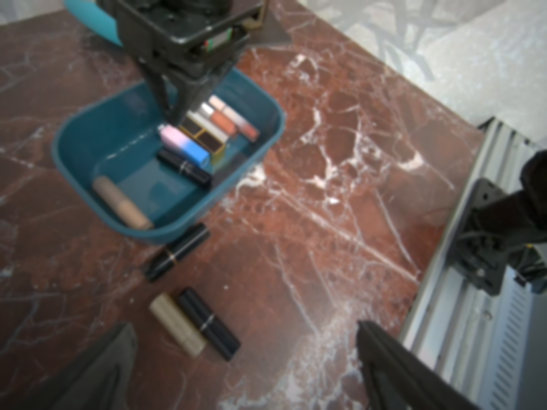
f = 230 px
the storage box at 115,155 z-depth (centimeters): 30.1
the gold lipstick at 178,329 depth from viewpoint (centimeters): 21.9
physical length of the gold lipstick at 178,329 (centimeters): 6.5
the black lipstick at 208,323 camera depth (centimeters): 22.5
